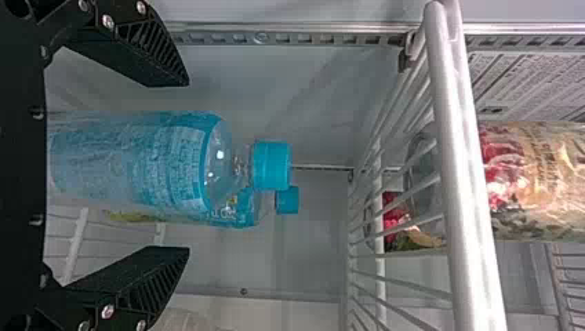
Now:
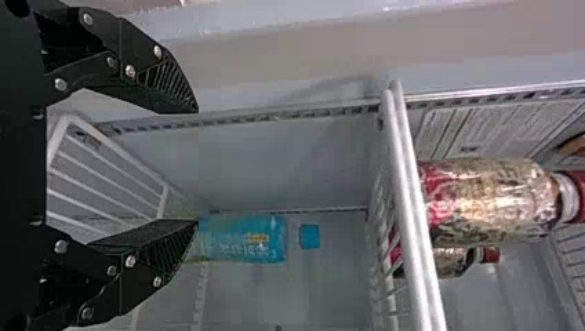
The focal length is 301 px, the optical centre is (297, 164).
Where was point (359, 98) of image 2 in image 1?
[379, 22]
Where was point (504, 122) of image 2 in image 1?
[553, 78]
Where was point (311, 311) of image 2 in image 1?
[280, 274]
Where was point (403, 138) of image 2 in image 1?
[458, 81]
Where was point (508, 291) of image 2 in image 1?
hidden
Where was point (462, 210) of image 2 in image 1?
[521, 196]
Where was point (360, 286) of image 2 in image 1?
[336, 251]
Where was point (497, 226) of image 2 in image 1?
[562, 222]
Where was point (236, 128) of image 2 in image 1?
[199, 52]
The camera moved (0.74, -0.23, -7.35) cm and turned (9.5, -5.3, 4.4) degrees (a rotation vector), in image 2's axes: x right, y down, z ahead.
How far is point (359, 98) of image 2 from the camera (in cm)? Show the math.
Match in image 1: (379, 22)
Lens distortion: small
With the camera's turn undone = (379, 22) rotated by (-9.5, 5.3, -4.4) degrees = (395, 70)
Shift in x = 395 - 359 = 36 px
Pixels from centre = 395 - 297 = 98 px
Depth = (focal length * move right - pixels from centre * move ahead) / shift = (301 * 0.74 - 98 * (-7.35)) / 36 = (222.74 - (-720.3)) / 36 = 943.04 / 36 = 26.2 cm
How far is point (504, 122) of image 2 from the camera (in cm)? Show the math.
Match in image 1: (553, 78)
Lens distortion: small
With the camera's turn undone = (553, 78) rotated by (-9.5, 5.3, -4.4) degrees = (587, 104)
Shift in x = 587 - 504 = 83 px
Pixels from centre = 587 - 297 = 290 px
Depth = (focal length * move right - pixels from centre * move ahead) / shift = (301 * 0.74 - 290 * (-7.35)) / 83 = (222.74 - (-2131.5)) / 83 = 2354.24 / 83 = 28.4 cm
